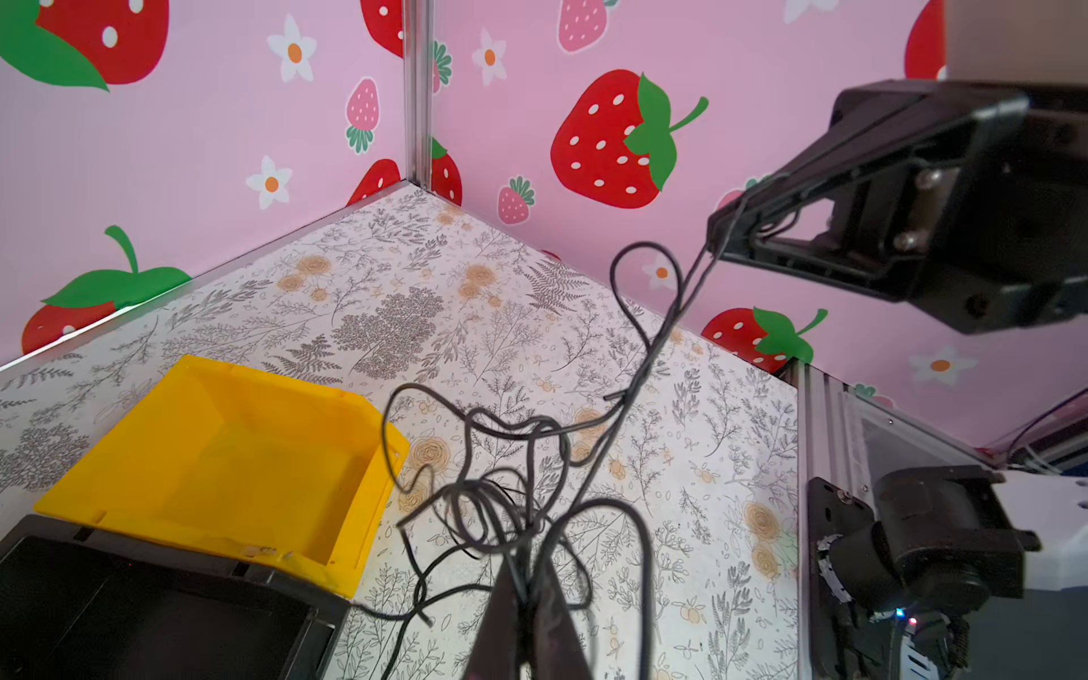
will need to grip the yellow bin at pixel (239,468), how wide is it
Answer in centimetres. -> about 12.8 cm
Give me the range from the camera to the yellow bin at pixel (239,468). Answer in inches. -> about 12.9 in
